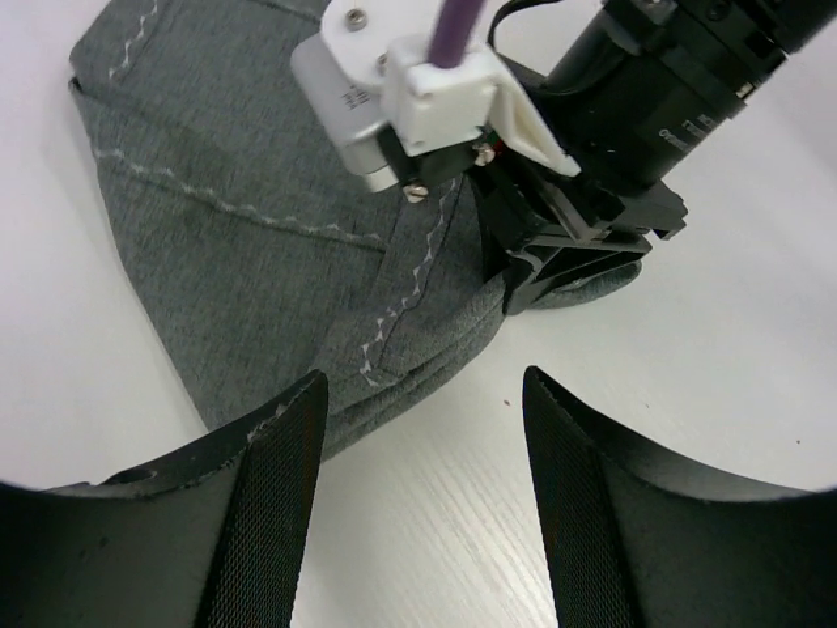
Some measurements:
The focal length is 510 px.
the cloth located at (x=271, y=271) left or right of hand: Left.
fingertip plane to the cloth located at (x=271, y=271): 10.7 cm.
